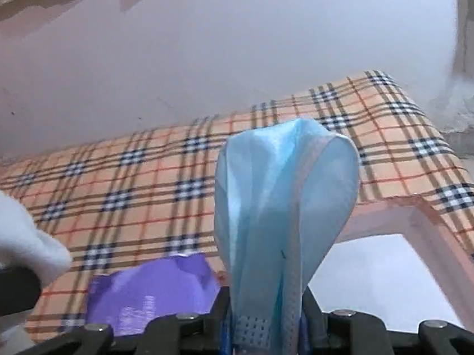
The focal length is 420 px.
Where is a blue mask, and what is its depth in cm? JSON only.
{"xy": [285, 181], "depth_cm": 11.8}
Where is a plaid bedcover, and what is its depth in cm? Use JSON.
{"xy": [126, 201], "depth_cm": 50.5}
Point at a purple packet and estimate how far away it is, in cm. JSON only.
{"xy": [170, 285], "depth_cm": 28.3}
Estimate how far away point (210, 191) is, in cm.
49.4
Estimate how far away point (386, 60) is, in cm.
100.9
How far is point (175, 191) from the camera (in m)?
0.505
